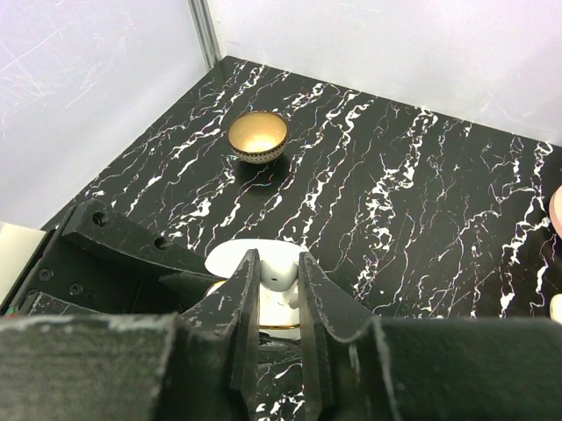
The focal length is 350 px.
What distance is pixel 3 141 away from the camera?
1.755ft

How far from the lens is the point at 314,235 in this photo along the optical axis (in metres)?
0.552

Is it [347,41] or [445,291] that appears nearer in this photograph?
[445,291]

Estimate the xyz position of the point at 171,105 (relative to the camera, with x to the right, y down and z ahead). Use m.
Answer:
(-0.253, -0.244, 0.768)

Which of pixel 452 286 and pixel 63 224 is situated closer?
pixel 63 224

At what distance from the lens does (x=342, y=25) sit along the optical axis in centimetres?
65.5

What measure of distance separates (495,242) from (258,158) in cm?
39.9

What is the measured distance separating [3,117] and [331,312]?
650 mm

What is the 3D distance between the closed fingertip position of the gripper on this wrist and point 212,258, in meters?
0.038

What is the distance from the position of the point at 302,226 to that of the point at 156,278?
0.391m

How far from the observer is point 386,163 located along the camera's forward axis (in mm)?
626

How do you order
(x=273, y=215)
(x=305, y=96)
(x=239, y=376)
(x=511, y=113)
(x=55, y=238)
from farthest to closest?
(x=305, y=96), (x=511, y=113), (x=273, y=215), (x=55, y=238), (x=239, y=376)

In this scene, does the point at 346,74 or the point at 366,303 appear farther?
the point at 346,74

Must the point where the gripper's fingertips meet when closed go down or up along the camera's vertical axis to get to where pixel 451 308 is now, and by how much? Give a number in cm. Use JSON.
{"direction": "down", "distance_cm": 11.0}

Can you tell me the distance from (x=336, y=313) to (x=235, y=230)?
0.494 m

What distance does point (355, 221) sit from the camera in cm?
56.0

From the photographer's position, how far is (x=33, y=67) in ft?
1.754

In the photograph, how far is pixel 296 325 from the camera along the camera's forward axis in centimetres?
15.6

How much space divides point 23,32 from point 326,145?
0.513 meters

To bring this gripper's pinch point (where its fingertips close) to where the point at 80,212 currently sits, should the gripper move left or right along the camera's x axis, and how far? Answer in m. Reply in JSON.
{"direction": "left", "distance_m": 0.097}

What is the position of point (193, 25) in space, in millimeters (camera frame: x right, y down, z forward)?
(-208, -431, 780)

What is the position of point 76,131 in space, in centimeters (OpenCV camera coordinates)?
(-38.6, -15.5, 63.3)

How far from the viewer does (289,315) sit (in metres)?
0.156

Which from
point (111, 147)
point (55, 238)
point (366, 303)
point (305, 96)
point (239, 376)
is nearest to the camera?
point (239, 376)

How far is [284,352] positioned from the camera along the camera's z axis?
0.166 m

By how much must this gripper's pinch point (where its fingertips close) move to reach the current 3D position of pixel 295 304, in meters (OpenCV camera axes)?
(0.007, 0.022, 0.008)

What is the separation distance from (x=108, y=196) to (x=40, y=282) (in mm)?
531
